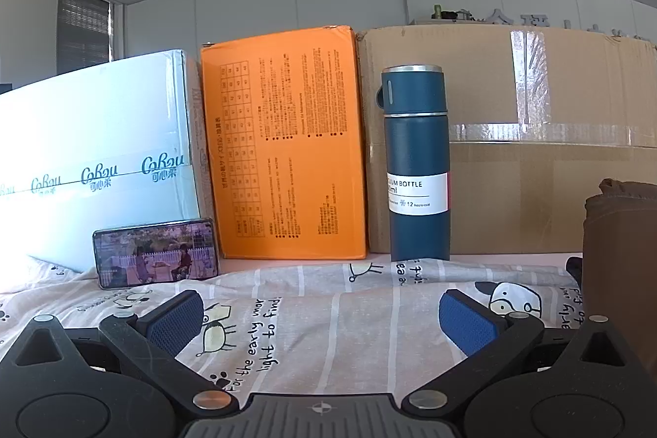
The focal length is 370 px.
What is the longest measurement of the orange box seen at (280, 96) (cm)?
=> 28.2
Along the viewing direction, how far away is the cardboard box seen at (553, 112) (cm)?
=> 35.7
